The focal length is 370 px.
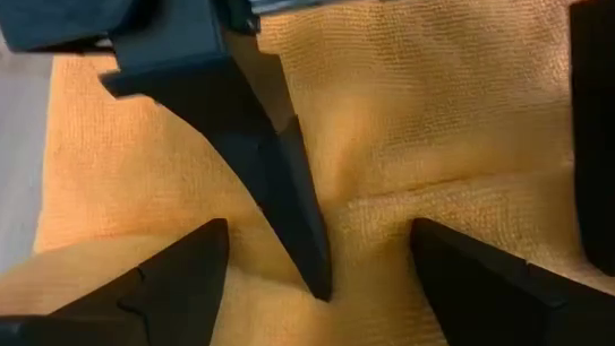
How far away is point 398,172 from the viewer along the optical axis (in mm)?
111

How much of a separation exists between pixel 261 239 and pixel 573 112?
0.327 ft

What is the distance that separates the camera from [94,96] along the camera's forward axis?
0.429 feet

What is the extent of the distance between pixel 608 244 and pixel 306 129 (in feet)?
0.297

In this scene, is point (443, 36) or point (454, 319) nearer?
point (454, 319)

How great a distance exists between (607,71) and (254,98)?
0.091 m

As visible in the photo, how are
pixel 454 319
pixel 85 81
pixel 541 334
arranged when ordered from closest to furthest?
pixel 541 334 → pixel 454 319 → pixel 85 81

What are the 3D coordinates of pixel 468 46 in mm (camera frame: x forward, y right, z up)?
(117, 51, 40)

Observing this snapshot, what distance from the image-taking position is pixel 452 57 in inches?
4.62

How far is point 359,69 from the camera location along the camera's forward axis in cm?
11.7

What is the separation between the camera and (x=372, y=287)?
0.105 m

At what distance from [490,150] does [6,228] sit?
0.559 ft

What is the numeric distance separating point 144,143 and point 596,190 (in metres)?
0.138

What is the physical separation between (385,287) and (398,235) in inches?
0.60

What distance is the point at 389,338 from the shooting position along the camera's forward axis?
3.90 inches

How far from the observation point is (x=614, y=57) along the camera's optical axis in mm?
93

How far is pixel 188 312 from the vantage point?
2.88 inches

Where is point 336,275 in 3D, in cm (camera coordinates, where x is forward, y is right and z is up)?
(10.8, 0.9, -3.0)

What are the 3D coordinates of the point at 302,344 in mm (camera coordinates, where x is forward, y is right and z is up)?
(105, -1, -49)

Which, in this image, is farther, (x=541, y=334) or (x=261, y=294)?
(x=261, y=294)

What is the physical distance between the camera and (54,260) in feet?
0.373

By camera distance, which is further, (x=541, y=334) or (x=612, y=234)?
(x=612, y=234)

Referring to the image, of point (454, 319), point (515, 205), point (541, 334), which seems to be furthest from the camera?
point (515, 205)
